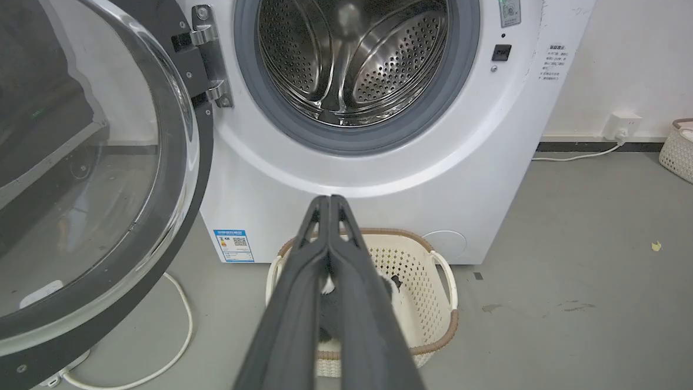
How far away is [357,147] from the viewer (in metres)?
0.492

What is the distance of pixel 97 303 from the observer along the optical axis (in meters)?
0.240

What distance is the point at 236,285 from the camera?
653 mm

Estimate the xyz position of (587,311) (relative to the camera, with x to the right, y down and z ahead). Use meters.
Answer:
(0.516, 0.250, 0.610)

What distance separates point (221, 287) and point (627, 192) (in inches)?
48.76

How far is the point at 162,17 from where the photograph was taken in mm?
295

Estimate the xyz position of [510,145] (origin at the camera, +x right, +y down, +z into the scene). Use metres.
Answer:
(0.265, -0.081, 0.464)

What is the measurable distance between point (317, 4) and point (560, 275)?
85.9 cm

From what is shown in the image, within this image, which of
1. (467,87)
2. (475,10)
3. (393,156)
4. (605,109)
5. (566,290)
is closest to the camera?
(475,10)

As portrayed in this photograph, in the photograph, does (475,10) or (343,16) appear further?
(343,16)

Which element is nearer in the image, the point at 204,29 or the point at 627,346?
the point at 204,29

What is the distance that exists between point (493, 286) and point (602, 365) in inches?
8.88

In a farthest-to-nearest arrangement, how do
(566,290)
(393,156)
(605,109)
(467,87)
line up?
1. (605,109)
2. (566,290)
3. (393,156)
4. (467,87)

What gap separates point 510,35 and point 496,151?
173 mm

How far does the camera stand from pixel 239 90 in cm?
42.8

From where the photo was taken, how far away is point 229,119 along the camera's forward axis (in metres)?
0.457

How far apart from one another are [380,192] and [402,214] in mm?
69

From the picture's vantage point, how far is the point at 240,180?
0.511m

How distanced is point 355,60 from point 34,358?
0.784 m

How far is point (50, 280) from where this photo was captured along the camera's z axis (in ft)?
0.868

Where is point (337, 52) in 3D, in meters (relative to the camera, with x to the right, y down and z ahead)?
(-0.023, -0.370, 0.726)

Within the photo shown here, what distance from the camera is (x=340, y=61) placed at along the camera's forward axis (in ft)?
2.434
